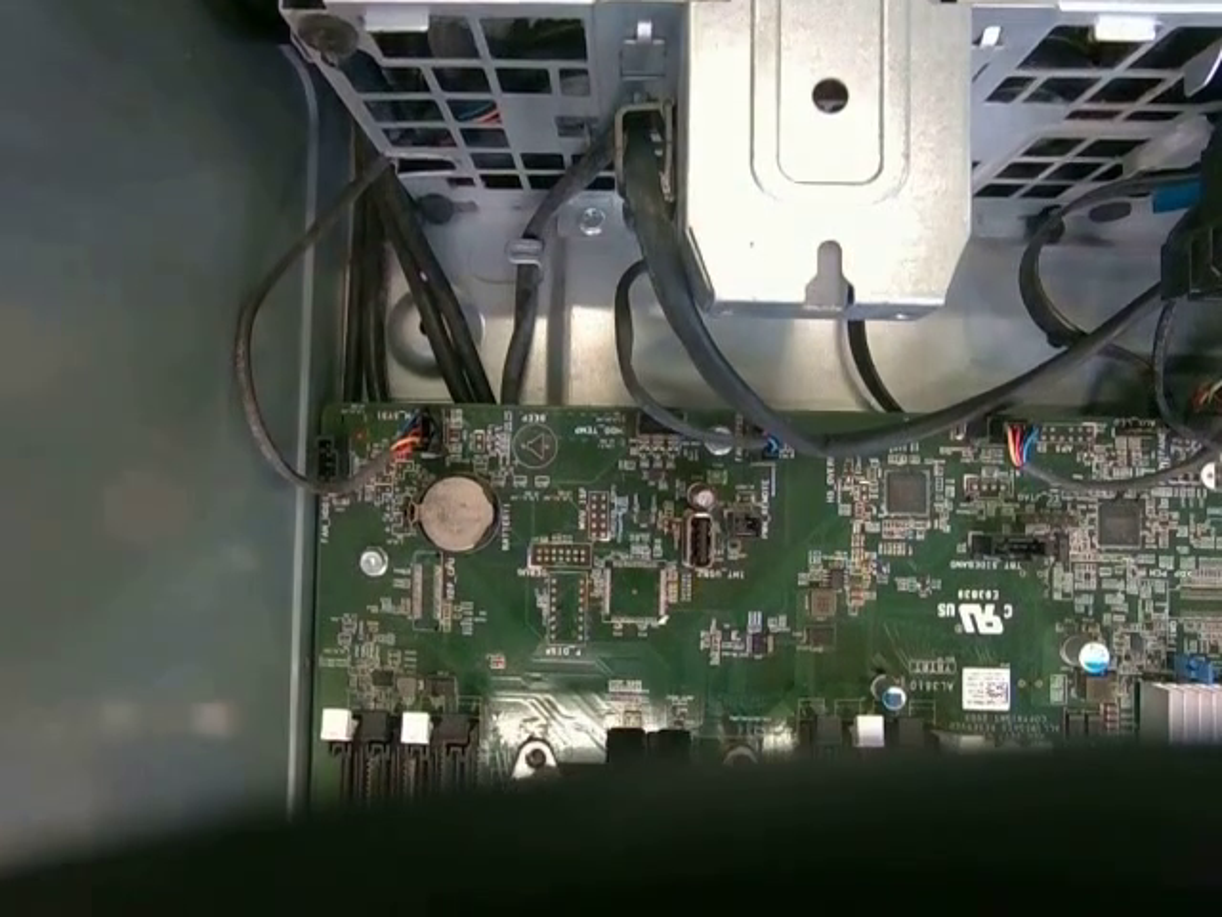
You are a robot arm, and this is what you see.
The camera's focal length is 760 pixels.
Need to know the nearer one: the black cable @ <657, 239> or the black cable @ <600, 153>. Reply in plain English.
Of the black cable @ <657, 239> and the black cable @ <600, 153>, the one in front from the camera's view is the black cable @ <657, 239>.
